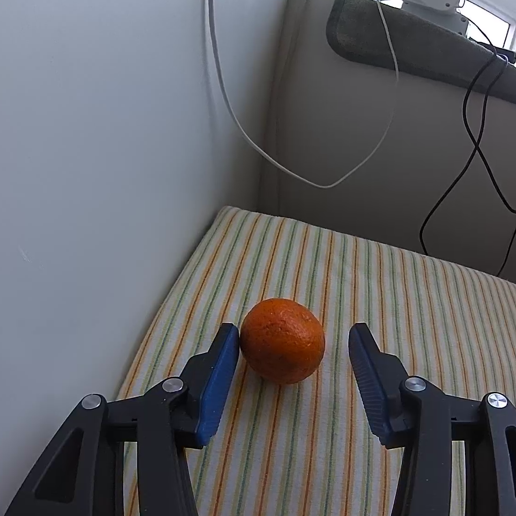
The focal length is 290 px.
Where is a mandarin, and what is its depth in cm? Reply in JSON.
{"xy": [282, 340], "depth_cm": 10.8}
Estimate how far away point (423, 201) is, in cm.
36.2
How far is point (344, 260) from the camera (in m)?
0.188
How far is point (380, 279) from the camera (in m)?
0.182
